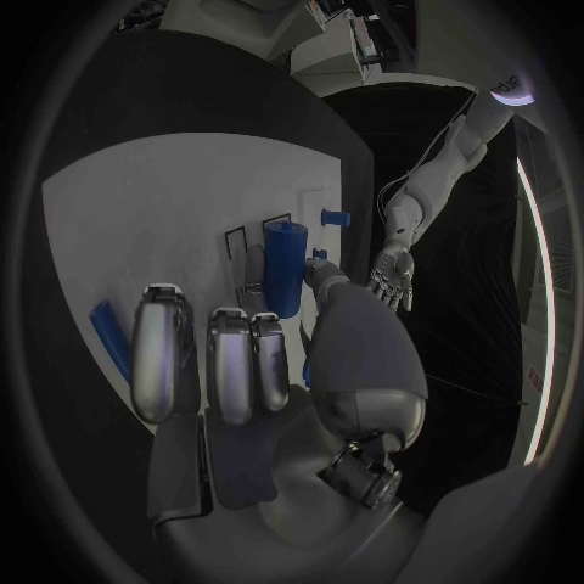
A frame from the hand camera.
the point at x=360, y=168 camera depth - 0.404 metres
farther of the point at x=203, y=265 and the point at x=282, y=149 - the point at x=282, y=149
sensor-to-point at x=303, y=378 distance - 0.309 metres
the point at x=170, y=202 depth (from camera) - 0.090 metres
deeper of the point at x=195, y=132 and the point at x=332, y=170 - the point at x=332, y=170
the point at x=203, y=265 distance from the point at x=360, y=168 - 0.485 metres
line length the point at x=282, y=149 to the point at x=195, y=132 - 0.104 metres
